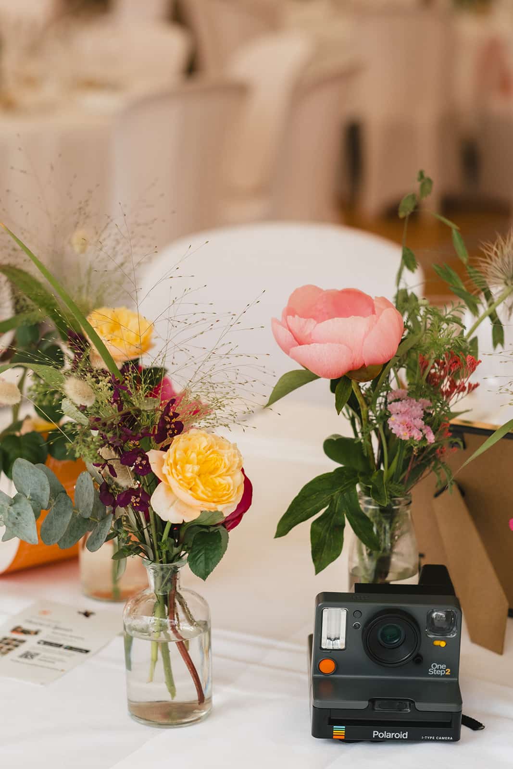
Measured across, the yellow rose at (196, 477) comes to 72 millimeters.
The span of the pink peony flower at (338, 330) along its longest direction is 95 millimeters.
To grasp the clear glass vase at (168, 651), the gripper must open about 65 millimeters.
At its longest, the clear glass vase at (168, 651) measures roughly 125 millimeters.
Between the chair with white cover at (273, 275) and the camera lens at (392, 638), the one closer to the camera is the camera lens.
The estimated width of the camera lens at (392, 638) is 43 millimeters.
